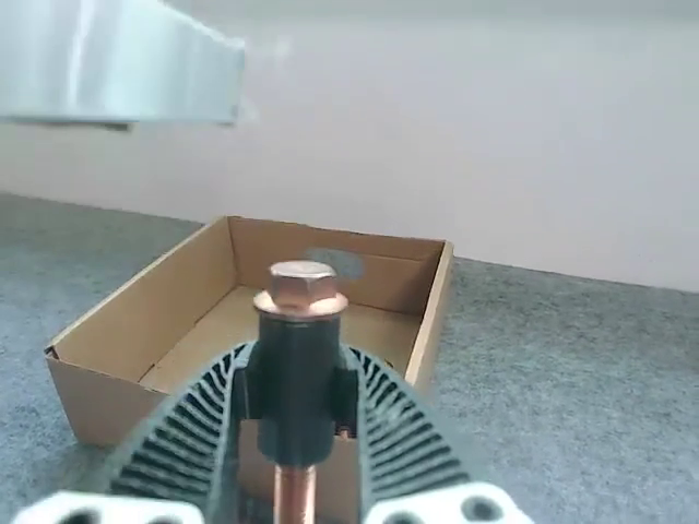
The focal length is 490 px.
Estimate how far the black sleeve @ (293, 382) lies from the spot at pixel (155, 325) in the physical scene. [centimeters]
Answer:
approximately 26.5 cm
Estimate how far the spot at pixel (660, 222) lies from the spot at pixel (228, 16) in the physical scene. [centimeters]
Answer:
approximately 39.0 cm
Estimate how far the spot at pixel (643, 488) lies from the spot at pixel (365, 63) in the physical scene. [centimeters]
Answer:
approximately 34.5 cm
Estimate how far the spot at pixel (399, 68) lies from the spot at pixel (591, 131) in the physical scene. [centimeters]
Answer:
approximately 15.4 cm
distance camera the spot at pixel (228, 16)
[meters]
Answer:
approximately 0.436 m
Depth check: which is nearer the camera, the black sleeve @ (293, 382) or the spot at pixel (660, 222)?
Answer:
the black sleeve @ (293, 382)
